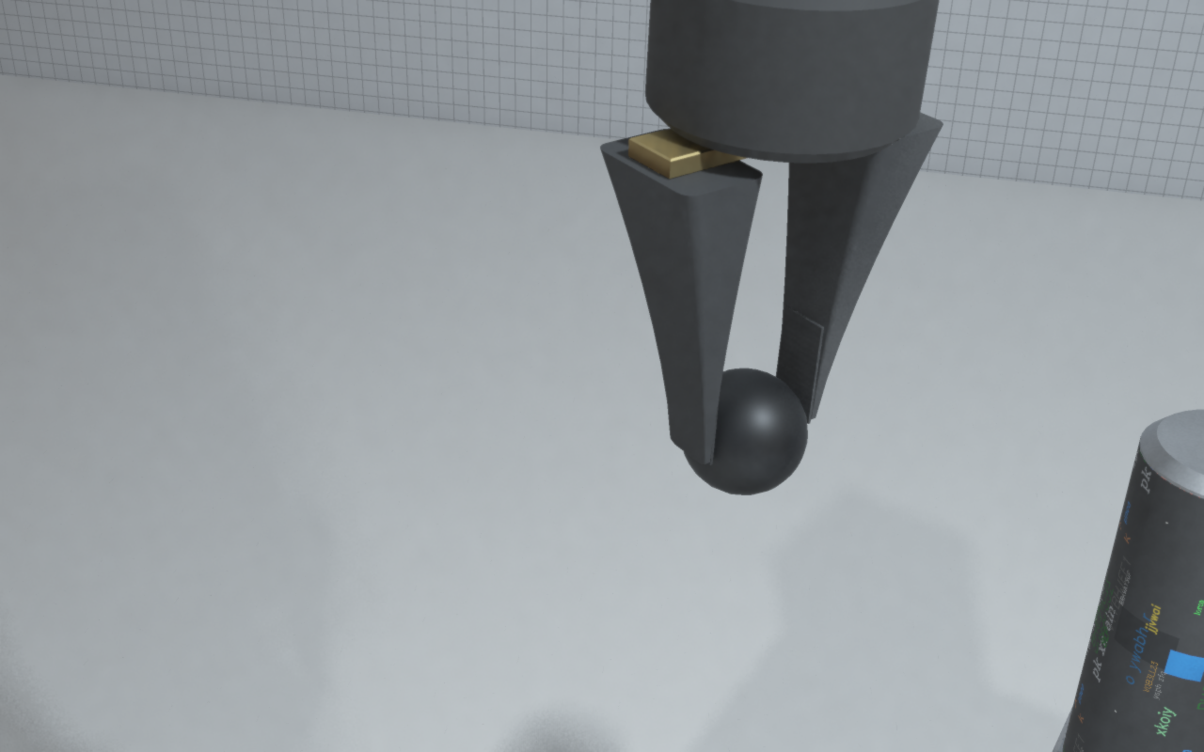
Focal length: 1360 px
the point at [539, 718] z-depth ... 1.8 m
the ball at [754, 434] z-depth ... 0.4 m
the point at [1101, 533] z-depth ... 2.2 m
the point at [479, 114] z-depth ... 3.9 m
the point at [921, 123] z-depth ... 0.4 m
